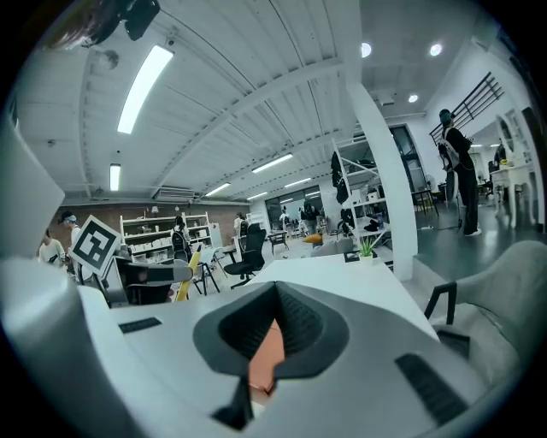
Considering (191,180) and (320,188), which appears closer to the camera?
(191,180)

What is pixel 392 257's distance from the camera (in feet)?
4.913

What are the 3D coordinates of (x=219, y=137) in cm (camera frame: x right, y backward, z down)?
(-120.6, -233.2, -172.5)

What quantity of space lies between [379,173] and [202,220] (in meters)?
5.286

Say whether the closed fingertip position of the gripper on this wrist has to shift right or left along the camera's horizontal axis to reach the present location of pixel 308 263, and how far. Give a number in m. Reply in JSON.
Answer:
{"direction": "right", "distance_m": 0.181}

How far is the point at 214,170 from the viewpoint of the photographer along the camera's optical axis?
369.1 centimetres

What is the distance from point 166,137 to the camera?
1.746 m

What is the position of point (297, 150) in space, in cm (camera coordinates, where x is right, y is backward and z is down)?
(59.2, -330.4, -188.1)

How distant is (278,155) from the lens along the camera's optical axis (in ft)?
11.440

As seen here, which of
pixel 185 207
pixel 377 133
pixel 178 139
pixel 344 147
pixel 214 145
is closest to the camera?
pixel 377 133

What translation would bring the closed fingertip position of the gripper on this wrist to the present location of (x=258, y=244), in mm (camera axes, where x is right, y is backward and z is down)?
(-300, -2079, 380)

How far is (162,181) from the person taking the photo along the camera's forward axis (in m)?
2.830

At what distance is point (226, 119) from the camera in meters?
1.673

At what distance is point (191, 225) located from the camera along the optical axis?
4.274 meters

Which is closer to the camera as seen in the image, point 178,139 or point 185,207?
point 178,139

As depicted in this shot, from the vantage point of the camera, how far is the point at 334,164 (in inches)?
72.41

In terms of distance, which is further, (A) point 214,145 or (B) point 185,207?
(B) point 185,207

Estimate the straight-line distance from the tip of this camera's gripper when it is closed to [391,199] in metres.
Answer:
1.817

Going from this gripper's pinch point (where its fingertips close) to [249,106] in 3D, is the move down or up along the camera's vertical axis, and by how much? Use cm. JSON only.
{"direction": "up", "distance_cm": 172.1}

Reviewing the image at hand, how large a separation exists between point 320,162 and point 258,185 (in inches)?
101.12

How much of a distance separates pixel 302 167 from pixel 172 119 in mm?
4232

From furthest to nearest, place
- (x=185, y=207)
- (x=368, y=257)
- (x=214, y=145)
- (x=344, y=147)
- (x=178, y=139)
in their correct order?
(x=185, y=207), (x=214, y=145), (x=178, y=139), (x=344, y=147), (x=368, y=257)

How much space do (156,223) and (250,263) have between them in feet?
12.790

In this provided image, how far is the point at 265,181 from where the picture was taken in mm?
4802

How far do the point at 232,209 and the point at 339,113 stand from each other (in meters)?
4.713

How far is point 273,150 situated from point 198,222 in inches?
145.60

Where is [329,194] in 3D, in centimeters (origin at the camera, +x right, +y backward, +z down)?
(208.2, -481.8, -96.0)
